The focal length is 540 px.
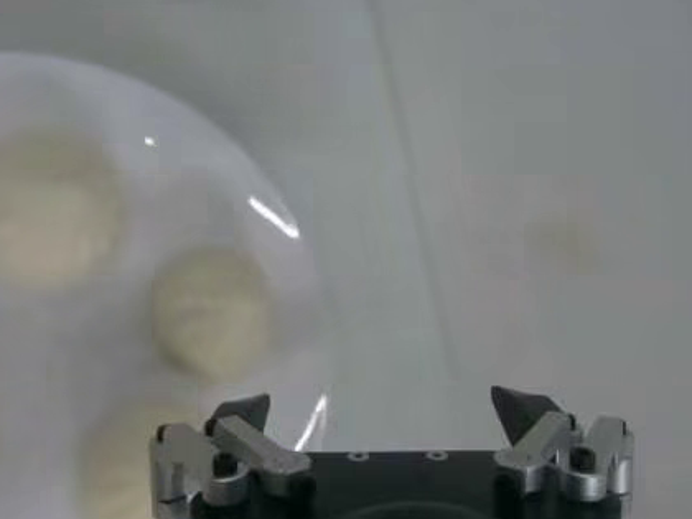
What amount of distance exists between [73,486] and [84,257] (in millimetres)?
123

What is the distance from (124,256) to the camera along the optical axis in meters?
0.327

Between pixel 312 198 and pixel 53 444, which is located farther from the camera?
pixel 312 198

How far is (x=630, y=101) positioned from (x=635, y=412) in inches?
10.14

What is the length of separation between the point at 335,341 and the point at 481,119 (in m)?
0.257

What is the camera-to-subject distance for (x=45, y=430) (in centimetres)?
27.5

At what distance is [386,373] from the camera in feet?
1.549

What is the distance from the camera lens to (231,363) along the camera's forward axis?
14.18 inches

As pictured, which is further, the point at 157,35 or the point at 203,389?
the point at 157,35

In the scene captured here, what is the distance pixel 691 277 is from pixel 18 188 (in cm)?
46.0

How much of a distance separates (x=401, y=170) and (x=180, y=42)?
0.805 feet

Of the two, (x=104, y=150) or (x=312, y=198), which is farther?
(x=312, y=198)

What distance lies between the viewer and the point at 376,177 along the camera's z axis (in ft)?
1.726

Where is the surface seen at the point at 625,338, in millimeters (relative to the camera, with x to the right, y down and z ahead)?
(235, 67, 447)

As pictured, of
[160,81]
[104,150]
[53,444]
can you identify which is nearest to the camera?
[53,444]

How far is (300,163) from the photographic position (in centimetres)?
45.7

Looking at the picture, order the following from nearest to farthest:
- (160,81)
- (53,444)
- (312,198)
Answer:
(53,444)
(160,81)
(312,198)

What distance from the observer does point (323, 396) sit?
1.296ft

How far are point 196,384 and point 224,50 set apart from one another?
0.257 metres

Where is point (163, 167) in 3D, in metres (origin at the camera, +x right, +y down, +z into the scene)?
(-0.116, -0.058, 0.350)

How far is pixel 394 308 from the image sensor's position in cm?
50.0

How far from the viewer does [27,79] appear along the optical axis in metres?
0.288

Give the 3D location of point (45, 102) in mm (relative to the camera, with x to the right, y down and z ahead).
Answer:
(-161, -84, 297)
